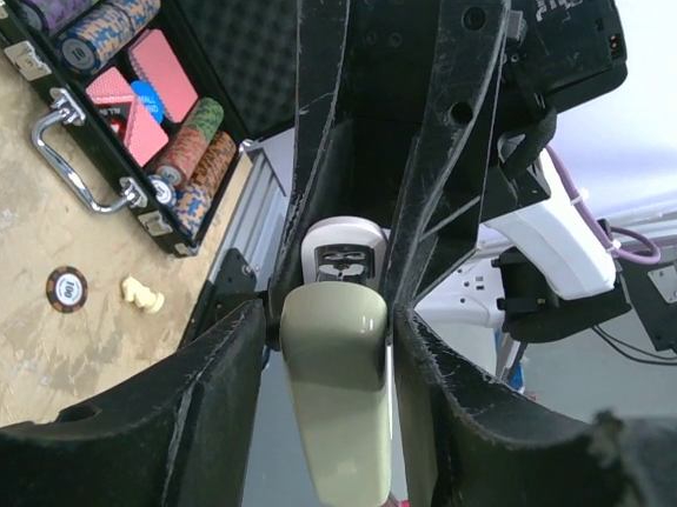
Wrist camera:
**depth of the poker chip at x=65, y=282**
~42.4cm

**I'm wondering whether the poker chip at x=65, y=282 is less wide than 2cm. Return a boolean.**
false

